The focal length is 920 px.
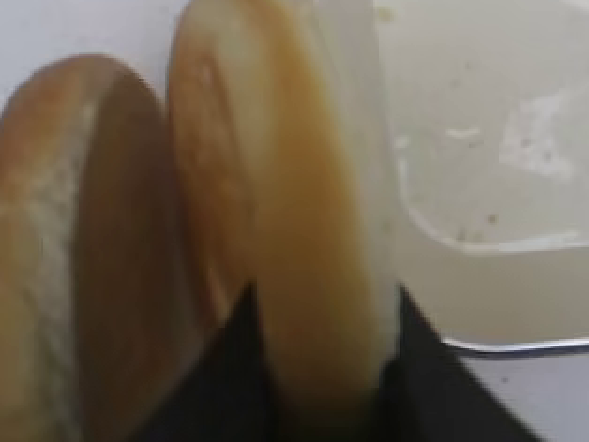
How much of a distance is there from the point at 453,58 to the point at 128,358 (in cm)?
8.8

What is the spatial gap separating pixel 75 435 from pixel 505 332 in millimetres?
90

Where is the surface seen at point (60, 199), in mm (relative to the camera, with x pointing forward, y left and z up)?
(123, 31, 3)

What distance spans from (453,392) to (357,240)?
0.02 m

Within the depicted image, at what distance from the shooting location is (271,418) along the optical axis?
9.0 centimetres

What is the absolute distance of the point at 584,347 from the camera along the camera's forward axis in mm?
177

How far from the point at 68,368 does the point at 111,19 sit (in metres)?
0.09

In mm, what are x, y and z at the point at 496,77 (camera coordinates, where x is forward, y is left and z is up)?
(181, -40, 29)

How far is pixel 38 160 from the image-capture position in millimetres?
126

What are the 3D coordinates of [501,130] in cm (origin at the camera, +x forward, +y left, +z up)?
(18.6, -4.2, 1.9)

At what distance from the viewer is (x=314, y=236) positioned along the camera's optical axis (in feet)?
0.30

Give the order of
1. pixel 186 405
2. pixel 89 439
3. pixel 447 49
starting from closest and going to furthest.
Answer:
pixel 186 405 → pixel 89 439 → pixel 447 49

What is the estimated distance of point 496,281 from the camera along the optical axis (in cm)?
19.0

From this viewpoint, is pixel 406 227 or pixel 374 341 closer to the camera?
pixel 374 341

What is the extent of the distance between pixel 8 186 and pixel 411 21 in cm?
9.0

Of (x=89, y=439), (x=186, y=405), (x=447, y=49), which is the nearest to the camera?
(x=186, y=405)

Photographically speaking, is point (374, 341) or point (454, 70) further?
point (454, 70)

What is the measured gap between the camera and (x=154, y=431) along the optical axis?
0.08 meters

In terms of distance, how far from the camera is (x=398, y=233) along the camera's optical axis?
194mm

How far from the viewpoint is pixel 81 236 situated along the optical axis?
0.409 ft

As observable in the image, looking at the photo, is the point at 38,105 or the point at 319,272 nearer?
the point at 319,272

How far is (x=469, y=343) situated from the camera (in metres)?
0.18
